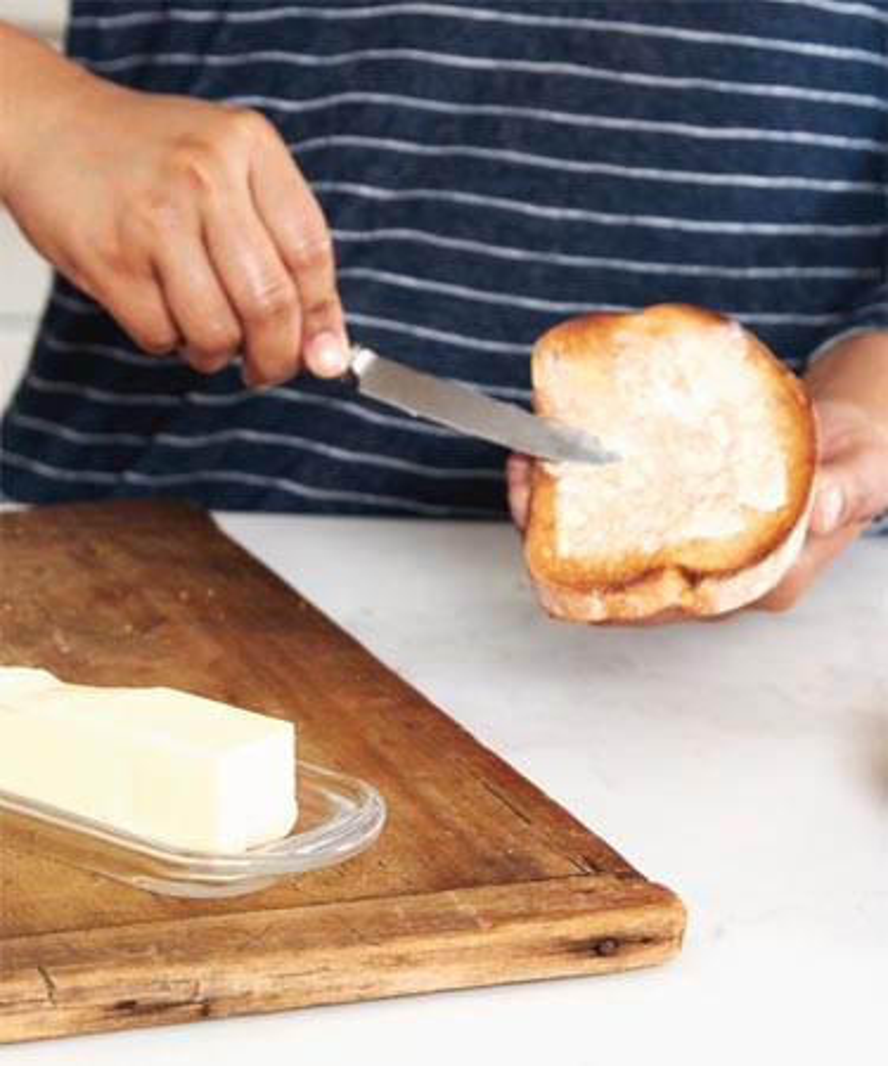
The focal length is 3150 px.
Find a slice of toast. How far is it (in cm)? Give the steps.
Pixel: (668, 470)
Opposite edges: (642, 619), (692, 309)
Apparent span = √((692 - 642)² + (619 - 309)²) = 314 px
True span ≈ 11.3 cm
Depth = focal length × true span / apparent span = 3150 × 11.3 / 314 = 113.4 cm
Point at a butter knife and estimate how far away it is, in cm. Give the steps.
Pixel: (470, 411)
Opposite edges: (349, 368), (614, 460)
Apparent span = √((614 - 349)² + (460 - 368)²) = 281 px
True span ≈ 10.1 cm
Depth = focal length × true span / apparent span = 3150 × 10.1 / 281 = 113.2 cm
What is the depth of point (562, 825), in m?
0.97
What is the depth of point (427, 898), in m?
0.92
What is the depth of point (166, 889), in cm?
91.6
